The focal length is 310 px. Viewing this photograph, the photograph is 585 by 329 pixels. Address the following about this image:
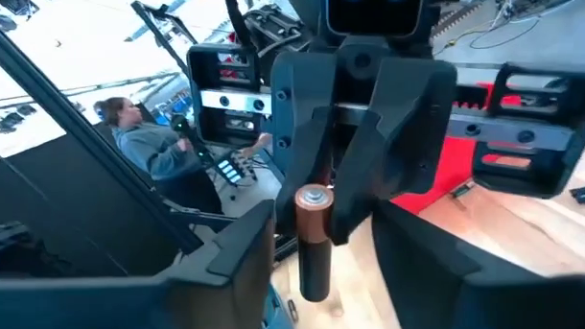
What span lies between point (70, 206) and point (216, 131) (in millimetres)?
3081

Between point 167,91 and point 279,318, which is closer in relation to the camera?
point 279,318

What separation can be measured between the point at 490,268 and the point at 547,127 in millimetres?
99

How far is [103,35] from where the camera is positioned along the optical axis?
3.633 m

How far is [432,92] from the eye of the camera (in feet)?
0.387

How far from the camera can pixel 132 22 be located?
12.276ft

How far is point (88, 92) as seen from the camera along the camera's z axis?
3726 mm

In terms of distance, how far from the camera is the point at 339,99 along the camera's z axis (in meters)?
0.151

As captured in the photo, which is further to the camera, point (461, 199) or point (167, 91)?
point (167, 91)

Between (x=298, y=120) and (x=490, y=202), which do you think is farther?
(x=490, y=202)

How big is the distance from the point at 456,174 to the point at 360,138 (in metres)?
0.510

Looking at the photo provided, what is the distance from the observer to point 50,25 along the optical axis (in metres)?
3.320

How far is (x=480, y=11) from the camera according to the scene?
3.999m

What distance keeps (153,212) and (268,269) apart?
0.612 metres

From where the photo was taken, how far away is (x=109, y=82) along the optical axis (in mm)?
3870

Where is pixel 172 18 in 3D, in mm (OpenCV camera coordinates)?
(-912, -1104, 2349)

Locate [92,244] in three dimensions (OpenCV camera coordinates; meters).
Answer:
(-1.697, 0.675, 2.660)
